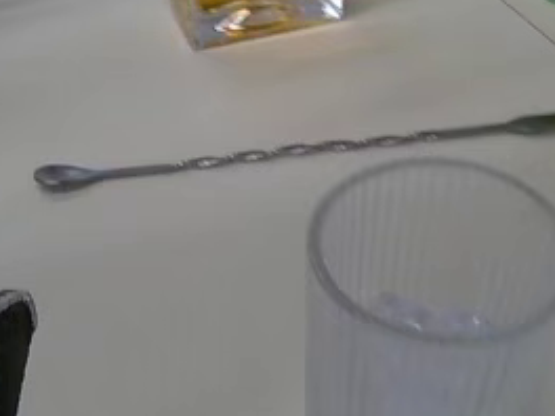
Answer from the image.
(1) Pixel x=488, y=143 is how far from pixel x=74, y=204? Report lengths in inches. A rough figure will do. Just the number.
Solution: 8
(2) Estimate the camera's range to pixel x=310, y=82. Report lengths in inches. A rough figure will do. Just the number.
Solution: 17
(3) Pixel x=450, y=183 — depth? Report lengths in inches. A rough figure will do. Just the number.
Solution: 9
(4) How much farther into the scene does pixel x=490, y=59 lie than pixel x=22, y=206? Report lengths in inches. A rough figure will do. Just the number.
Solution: 3
